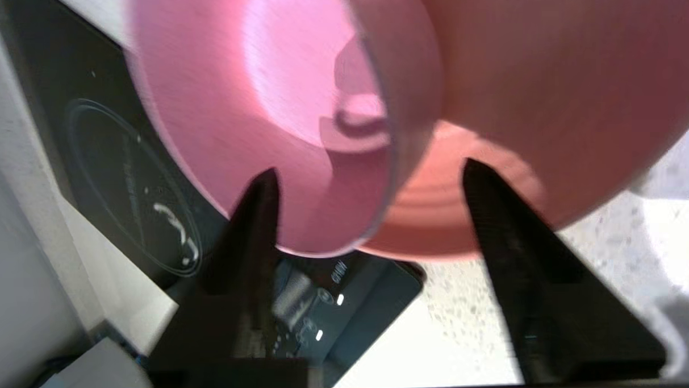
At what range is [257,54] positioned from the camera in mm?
182

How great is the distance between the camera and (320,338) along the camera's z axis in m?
0.28

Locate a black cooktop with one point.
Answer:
[120, 174]

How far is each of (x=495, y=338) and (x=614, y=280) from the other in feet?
0.21

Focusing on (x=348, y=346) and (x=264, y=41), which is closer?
(x=264, y=41)

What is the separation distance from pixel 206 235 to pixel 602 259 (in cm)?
28.3

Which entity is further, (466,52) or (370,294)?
(370,294)

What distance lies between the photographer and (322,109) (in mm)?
184

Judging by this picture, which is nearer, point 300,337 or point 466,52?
point 466,52

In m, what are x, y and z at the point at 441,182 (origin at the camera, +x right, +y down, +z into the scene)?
(0.042, -0.005, 0.161)

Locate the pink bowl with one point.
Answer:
[272,100]

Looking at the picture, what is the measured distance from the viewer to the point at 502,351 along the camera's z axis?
19.1 centimetres

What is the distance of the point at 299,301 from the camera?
26.6 centimetres

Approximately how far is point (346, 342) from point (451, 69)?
0.647ft

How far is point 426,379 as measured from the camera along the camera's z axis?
236mm

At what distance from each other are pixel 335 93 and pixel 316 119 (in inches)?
0.74

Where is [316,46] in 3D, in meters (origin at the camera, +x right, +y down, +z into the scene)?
(-0.013, -0.067, 0.169)

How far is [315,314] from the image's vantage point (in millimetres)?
264

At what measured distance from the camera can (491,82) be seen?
0.472 feet

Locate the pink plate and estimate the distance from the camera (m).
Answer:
(438, 225), 0.154 m
